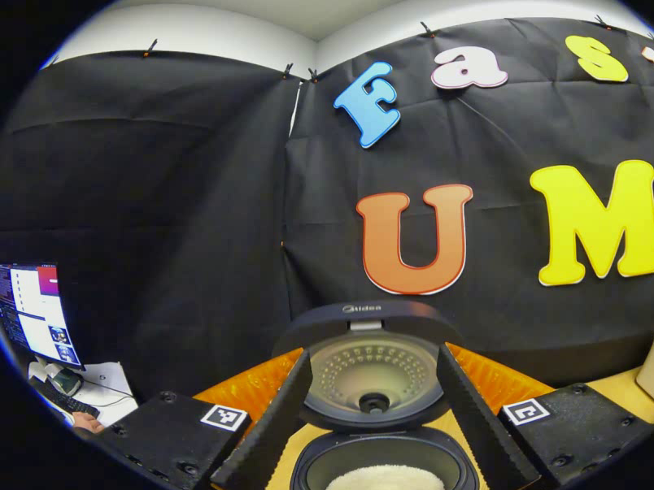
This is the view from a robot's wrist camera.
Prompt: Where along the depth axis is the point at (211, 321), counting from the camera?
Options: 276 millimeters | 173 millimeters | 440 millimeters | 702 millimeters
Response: 702 millimeters

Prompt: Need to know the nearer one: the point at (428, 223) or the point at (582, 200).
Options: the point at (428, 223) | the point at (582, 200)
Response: the point at (582, 200)

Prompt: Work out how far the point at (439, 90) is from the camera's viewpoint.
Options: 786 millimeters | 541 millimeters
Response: 541 millimeters

